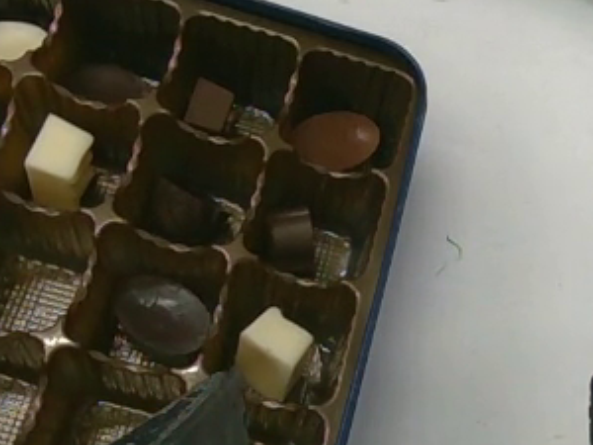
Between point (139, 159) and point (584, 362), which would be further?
point (584, 362)

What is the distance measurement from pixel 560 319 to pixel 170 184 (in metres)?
0.159

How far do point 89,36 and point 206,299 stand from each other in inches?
4.38

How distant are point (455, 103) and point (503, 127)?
0.023 metres

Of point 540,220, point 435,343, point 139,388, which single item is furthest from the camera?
point 540,220

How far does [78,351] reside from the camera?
27.0 centimetres

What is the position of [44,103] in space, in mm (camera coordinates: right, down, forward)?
(-84, -40, 311)

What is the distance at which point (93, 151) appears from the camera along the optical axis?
1.052 ft

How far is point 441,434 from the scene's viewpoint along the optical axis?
0.309m

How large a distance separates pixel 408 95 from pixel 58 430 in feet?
0.538

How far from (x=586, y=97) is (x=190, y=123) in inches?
7.02

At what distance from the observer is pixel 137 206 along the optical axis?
1.009 ft

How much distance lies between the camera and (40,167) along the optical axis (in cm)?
30.1

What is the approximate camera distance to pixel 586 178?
1.186ft

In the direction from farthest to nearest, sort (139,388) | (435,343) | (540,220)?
(540,220)
(435,343)
(139,388)

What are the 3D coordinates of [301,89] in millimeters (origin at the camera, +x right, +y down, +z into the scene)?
(3, -49, 328)

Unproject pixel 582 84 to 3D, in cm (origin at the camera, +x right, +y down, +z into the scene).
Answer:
(13.1, -6.3, 38.2)

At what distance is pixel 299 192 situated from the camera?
31.8 centimetres

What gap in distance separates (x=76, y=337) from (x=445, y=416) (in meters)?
0.133

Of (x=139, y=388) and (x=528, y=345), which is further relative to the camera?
(x=528, y=345)

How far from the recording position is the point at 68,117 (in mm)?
315

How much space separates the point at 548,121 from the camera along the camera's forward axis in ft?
1.221

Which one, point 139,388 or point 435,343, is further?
point 435,343
